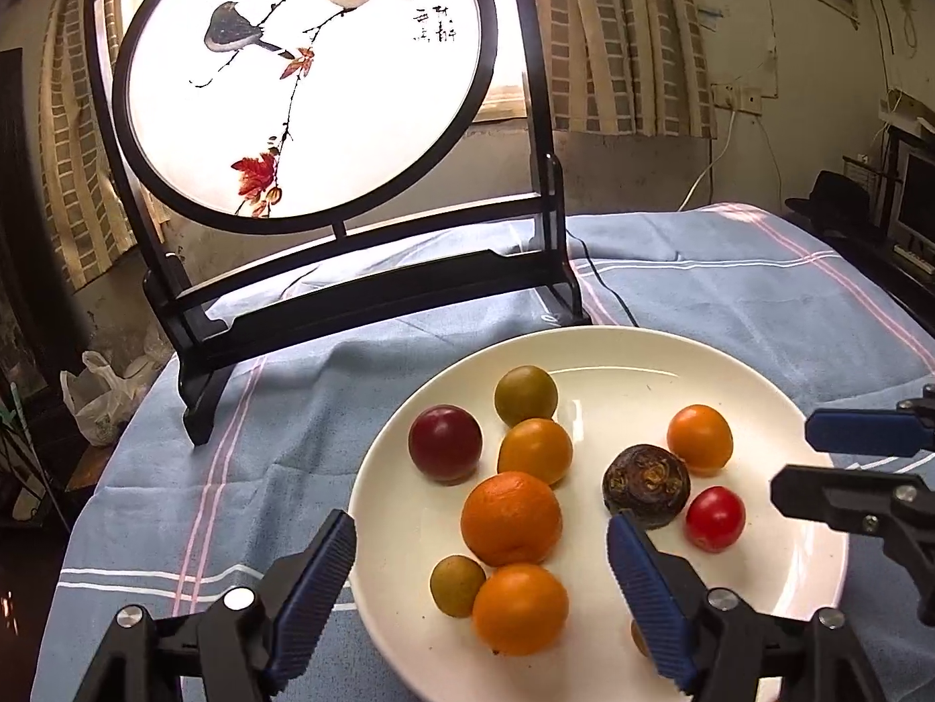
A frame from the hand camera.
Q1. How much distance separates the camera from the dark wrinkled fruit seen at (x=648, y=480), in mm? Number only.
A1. 183

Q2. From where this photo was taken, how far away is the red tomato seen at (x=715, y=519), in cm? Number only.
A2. 16.0

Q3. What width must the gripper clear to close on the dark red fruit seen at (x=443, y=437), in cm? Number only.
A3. 3.9

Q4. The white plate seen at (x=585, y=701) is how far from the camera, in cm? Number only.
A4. 13.2

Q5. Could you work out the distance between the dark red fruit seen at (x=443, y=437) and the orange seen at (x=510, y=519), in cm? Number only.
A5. 6.8

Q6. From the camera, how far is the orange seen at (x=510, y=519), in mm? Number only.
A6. 162

